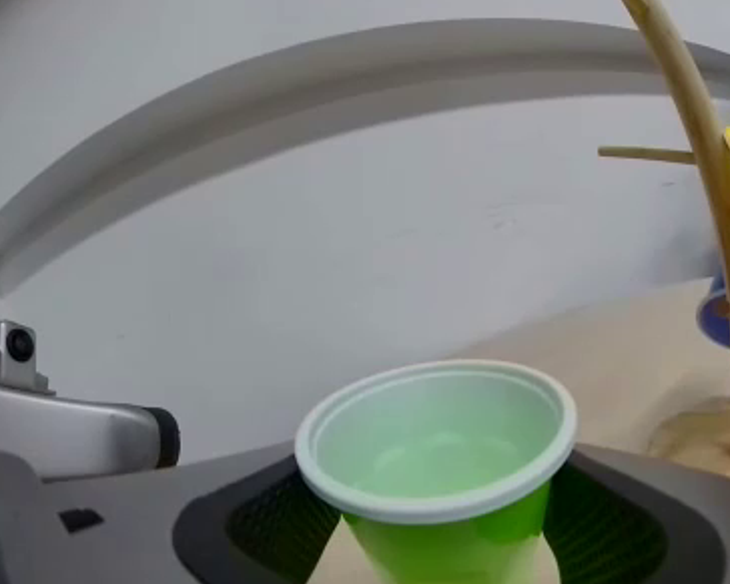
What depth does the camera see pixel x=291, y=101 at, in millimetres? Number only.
718
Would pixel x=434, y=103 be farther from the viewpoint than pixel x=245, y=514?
yep
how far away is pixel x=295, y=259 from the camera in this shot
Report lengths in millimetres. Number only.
719
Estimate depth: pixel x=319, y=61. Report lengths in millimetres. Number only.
625
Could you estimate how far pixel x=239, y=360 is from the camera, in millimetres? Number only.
727
